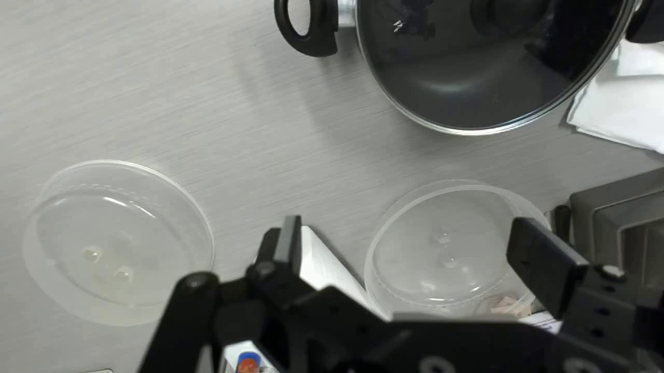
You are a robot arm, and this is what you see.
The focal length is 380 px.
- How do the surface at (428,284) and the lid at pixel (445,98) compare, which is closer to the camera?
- the lid at pixel (445,98)
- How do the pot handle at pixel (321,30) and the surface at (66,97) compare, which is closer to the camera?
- the pot handle at pixel (321,30)
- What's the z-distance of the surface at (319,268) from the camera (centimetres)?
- 49.4 cm
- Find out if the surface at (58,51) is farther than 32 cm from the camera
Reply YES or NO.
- YES
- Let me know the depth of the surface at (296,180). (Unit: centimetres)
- 53.0 cm
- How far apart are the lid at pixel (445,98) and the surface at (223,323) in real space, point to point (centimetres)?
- 41.1 cm
